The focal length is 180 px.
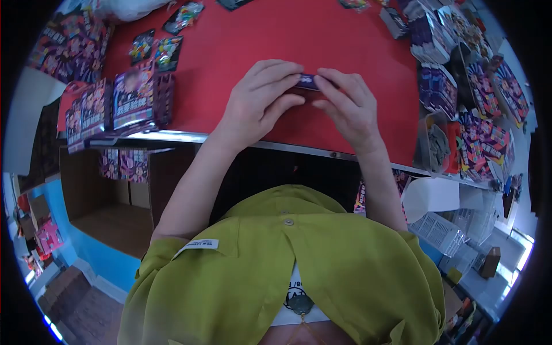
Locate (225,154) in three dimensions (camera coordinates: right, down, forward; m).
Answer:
(-0.060, -0.023, 0.221)

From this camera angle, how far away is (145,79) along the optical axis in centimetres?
18.8

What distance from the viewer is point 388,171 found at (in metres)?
0.246

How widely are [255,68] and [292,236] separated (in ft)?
0.647

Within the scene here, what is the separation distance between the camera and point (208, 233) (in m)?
0.179

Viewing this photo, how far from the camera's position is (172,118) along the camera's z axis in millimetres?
284

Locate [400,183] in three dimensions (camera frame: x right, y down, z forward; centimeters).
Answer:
(54.9, 4.9, 61.3)

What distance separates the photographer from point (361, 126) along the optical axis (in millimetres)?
195

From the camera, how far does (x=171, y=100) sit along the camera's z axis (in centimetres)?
26.3

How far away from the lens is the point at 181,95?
27.3 centimetres

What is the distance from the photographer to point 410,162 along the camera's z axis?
1.066 ft

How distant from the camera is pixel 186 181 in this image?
245 mm

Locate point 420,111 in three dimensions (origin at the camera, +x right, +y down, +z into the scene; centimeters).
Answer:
(38.4, -16.0, 31.9)

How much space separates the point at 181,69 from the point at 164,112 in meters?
0.093
